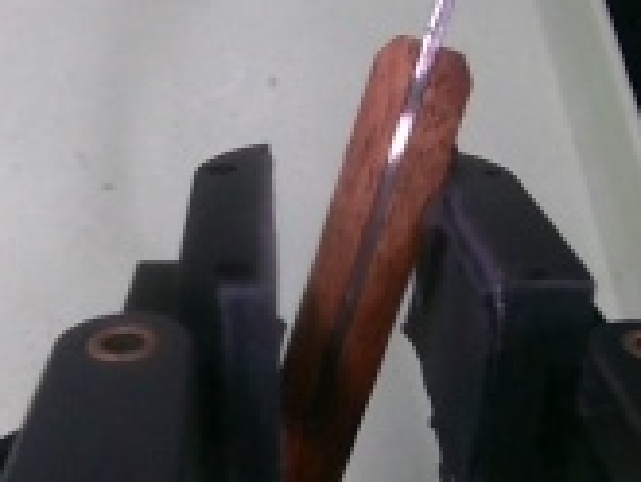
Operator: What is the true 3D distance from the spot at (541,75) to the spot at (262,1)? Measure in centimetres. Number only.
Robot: 6.5
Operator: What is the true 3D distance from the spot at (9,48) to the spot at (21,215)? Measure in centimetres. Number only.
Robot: 4.1
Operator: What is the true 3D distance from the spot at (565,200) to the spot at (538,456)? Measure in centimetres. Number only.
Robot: 11.2
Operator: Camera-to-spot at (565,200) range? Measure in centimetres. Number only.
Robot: 18.2
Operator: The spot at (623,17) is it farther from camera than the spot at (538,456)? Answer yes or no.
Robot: yes
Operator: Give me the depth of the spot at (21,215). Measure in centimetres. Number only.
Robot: 17.6
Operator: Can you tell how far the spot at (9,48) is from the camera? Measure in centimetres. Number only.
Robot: 18.9
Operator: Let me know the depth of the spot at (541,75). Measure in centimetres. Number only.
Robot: 19.2
